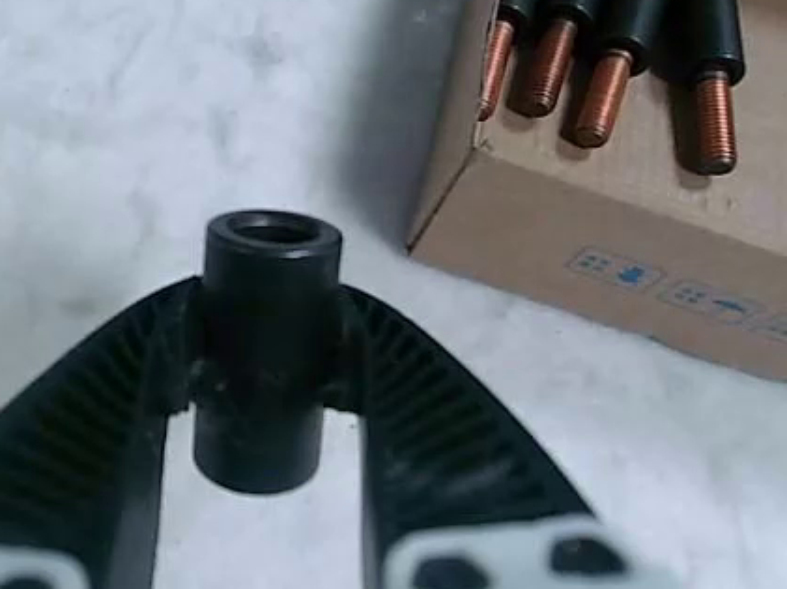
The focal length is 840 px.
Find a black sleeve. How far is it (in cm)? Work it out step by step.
Pixel: (266, 339)
Edge pixels: (273, 212), (273, 492)
Span in pixels = 492 - 212 = 280 px
Physical span ~ 4.4 cm
Depth = focal length * physical span / span in pixels = 840 * 4.4 / 280 = 13.2 cm
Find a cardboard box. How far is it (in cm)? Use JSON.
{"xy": [503, 206], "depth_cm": 18.1}
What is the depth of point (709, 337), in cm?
20.2
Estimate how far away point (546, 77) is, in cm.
23.1
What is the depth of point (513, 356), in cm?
20.4
